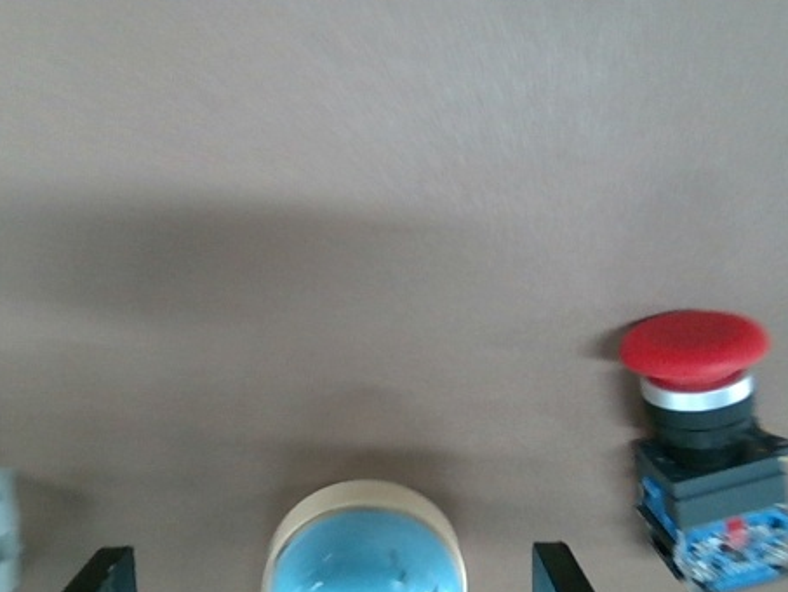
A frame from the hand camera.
the red button seen at (684, 350) sideways distance from gripper	right 93 millimetres
the red button seen at (684, 350) axial distance ahead of gripper	21 millimetres
gripper-frame vertical shift to the red button seen at (684, 350)	up 47 millimetres
